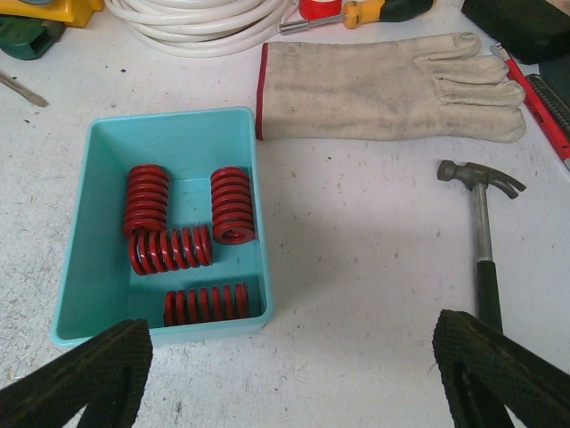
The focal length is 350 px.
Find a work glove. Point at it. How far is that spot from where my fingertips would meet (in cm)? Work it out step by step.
Where the fingertips would meet: at (285, 332), depth ≈ 9.6 cm
Work glove: at (392, 90), depth ≈ 31.2 cm
Forward = object depth − fingertip depth = 31.2 − 9.6 = 21.6 cm
Right of the fingertips ≈ 9.9 cm
Down from the fingertips ≈ -14.3 cm
Total distance = √(forward² + right² + down²) = √(21.6² + 9.9² + (-14.3)²) = 27.7 cm
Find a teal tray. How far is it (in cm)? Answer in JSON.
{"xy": [98, 214], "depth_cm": 21.5}
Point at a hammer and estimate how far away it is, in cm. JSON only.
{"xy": [481, 232], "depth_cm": 26.1}
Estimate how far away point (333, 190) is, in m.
0.288
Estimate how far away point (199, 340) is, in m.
0.222
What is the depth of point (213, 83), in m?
0.344
